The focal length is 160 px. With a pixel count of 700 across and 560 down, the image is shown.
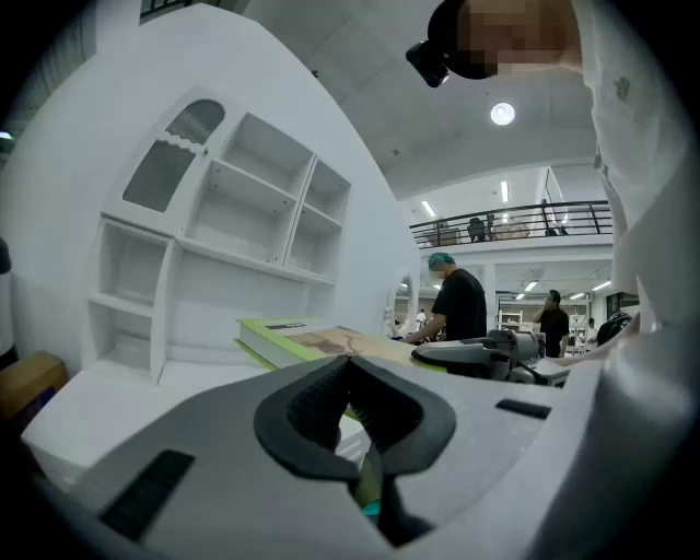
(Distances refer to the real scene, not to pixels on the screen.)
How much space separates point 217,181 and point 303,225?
19.58 inches

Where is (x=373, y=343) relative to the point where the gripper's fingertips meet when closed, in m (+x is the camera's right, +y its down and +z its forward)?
(0.023, 0.032, 0.096)

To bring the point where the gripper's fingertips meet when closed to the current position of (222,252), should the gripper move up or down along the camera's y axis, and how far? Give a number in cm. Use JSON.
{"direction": "up", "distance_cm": 14.4}

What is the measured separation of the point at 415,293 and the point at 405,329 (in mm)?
494

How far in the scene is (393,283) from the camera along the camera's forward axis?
1.654 meters

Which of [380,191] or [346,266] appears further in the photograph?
[380,191]

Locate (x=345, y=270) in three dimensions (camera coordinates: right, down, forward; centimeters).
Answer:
(-3.2, -5.5, 115.8)

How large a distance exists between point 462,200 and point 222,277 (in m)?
5.766

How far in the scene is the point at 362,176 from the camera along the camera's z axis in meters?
1.336

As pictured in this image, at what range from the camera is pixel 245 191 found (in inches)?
24.39

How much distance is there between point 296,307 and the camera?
3.054 feet

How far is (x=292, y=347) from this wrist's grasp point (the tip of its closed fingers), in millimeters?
69

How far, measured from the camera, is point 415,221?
17.760 feet

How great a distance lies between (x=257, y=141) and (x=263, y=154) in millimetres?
89

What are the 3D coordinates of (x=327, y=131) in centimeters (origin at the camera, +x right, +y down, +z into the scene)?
(-17.2, -115.6, 103.9)

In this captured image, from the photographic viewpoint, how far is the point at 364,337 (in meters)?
0.227

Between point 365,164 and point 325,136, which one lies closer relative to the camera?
point 325,136

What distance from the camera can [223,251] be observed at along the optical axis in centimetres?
48.3

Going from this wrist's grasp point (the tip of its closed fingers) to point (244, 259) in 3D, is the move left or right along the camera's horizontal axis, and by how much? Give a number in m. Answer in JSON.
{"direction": "left", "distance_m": 0.395}

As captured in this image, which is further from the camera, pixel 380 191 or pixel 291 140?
pixel 380 191

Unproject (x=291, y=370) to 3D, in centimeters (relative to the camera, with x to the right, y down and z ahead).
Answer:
(-3.2, 5.1, 8.2)

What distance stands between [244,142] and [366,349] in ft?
3.510

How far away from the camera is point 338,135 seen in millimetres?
1124

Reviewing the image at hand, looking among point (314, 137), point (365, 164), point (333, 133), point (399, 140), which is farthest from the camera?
point (399, 140)

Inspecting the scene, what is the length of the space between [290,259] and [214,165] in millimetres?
580

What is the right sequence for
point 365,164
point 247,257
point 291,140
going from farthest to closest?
point 365,164 → point 291,140 → point 247,257

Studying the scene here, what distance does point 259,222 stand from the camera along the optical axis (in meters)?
0.771
